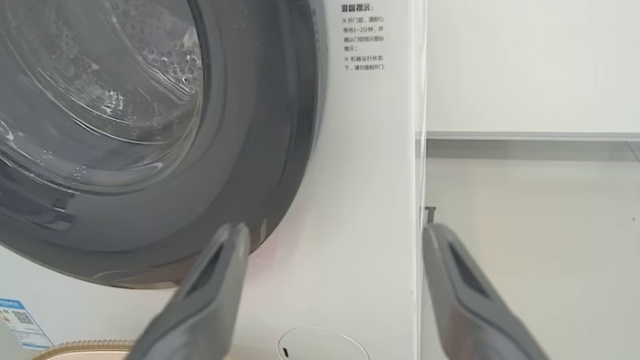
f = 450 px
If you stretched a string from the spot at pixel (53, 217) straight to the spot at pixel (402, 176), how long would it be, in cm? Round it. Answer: 32 cm
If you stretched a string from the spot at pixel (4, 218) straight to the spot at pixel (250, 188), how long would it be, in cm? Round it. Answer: 27 cm
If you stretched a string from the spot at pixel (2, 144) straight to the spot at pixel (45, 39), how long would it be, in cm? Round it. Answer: 12 cm
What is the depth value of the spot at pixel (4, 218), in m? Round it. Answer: 0.42 m
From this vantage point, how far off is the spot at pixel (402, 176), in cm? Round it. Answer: 35 cm
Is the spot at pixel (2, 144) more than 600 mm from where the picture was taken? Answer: Nope
